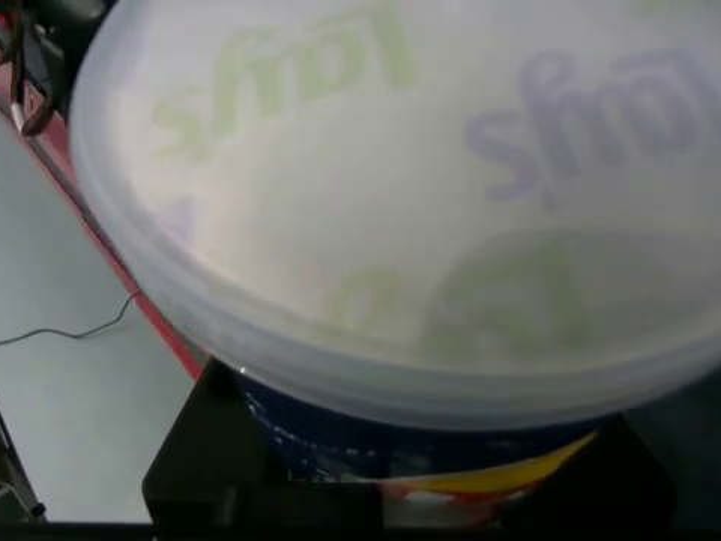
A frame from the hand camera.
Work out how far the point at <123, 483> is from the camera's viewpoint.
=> 1143 millimetres
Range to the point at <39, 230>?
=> 1556 millimetres
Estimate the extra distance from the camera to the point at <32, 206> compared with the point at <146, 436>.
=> 417 millimetres
